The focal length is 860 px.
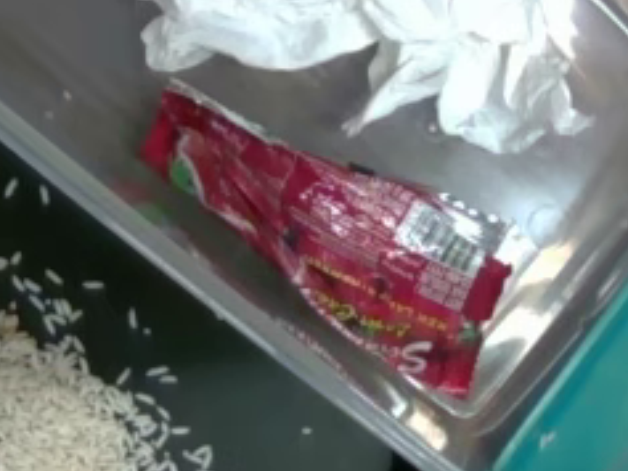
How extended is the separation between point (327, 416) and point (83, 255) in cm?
10.4

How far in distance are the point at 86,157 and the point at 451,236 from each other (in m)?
0.127

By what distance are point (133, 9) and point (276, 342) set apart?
14.3 cm

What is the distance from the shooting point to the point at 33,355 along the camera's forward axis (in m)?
0.308

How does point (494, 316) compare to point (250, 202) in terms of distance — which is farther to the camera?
point (494, 316)

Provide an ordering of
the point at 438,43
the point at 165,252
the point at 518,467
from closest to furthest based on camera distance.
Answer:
the point at 165,252
the point at 438,43
the point at 518,467

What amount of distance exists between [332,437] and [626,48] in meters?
0.187

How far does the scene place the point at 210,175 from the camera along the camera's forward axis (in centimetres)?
28.7

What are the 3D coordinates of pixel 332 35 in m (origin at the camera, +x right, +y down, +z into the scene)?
(0.007, -0.064, 0.277)

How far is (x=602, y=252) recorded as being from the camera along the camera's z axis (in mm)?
324

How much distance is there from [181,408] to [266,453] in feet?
0.115

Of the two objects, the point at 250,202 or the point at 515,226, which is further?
the point at 515,226

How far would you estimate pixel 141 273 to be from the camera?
31.1cm

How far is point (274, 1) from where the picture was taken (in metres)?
0.274

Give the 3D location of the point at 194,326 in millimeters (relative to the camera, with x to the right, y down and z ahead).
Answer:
(-41, 33, 314)

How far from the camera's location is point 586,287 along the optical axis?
1.062 feet

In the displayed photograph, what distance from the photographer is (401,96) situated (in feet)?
0.925

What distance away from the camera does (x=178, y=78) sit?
0.988ft

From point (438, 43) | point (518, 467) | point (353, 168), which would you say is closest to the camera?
point (438, 43)

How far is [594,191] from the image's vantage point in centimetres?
32.4

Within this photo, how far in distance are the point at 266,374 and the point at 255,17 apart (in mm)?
126

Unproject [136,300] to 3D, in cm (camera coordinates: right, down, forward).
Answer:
(-6.1, 2.3, 31.1)

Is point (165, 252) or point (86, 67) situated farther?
point (86, 67)
